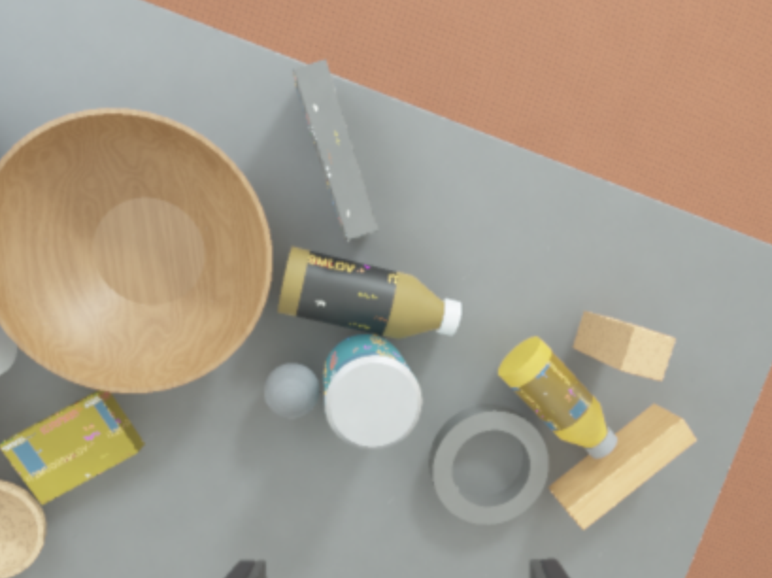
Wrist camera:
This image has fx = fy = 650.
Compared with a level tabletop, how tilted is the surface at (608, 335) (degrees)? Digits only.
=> 90
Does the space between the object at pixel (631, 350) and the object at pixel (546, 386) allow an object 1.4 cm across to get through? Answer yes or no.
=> Yes
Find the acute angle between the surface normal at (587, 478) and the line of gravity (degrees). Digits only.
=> 89
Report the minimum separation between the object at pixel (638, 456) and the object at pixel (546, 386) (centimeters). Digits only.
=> 1.0
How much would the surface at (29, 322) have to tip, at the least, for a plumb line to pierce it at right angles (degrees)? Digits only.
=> 60
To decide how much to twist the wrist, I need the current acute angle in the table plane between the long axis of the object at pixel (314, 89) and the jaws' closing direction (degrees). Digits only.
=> 74
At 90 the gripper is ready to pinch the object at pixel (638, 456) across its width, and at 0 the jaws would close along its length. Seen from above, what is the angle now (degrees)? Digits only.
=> 37
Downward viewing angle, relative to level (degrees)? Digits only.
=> 82
